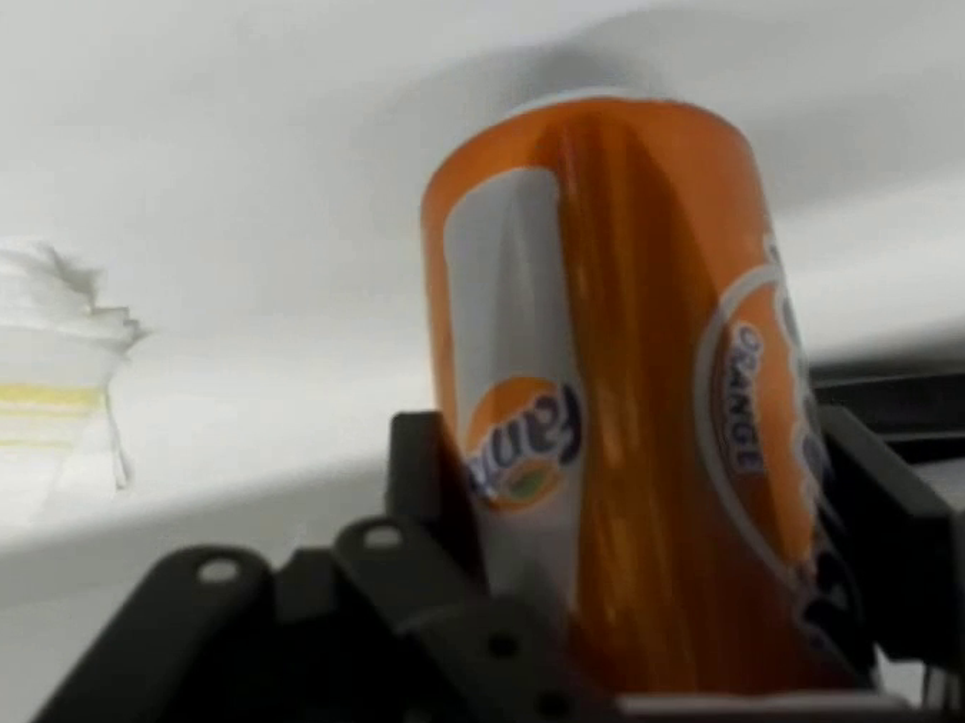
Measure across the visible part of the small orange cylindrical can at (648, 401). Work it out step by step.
Real span ≈ 5.1 cm
Opposite edges: (449, 439), (807, 371)
Span in the image = sqrt((807 - 449)^2 + (439 - 371)^2) = 364 px
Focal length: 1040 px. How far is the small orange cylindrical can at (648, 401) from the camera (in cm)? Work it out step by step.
Depth = focal length * real span / span in the image = 1040 * 5.1 / 364 = 14.6 cm
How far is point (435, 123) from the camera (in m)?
0.192
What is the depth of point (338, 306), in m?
0.252
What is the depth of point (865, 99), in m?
0.207
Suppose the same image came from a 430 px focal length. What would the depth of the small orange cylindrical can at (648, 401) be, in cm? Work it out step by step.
Depth = focal length * real span / span in the image = 430 * 5.1 / 364 = 6.0 cm
